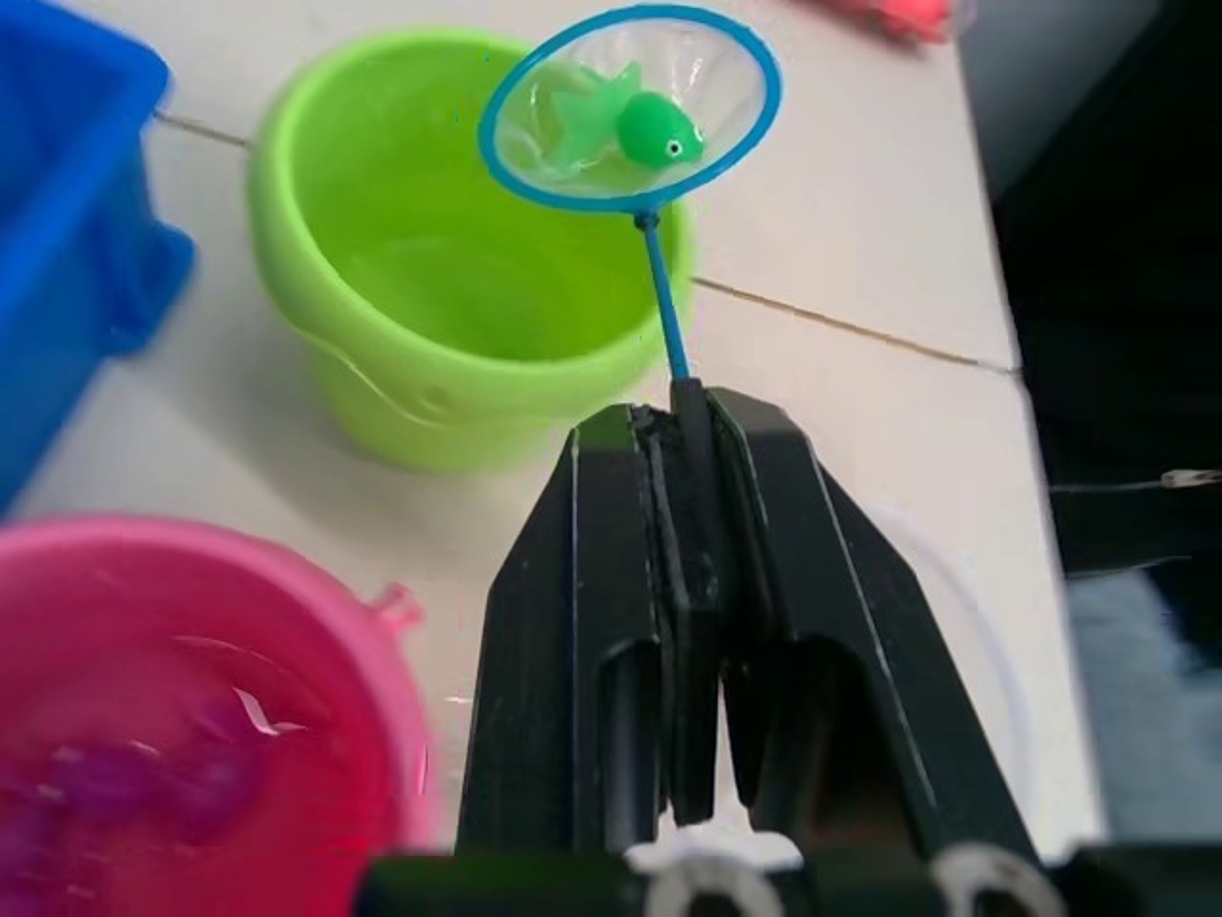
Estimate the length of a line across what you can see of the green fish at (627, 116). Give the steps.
Physical span ≈ 3.2 cm
Endpoints: (556, 116), (686, 116)
Apparent span = 686 − 556 = 130 px
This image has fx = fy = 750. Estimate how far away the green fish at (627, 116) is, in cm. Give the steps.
Depth = focal length × physical span ÷ apparent span = 750 × 3.2 ÷ 130 = 18.5 cm
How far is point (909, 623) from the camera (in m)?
0.06
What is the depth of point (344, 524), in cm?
23.3
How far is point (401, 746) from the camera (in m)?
0.14
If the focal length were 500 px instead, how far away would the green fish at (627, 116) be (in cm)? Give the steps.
Depth = focal length × physical span ÷ apparent span = 500 × 3.2 ÷ 130 = 12.3 cm
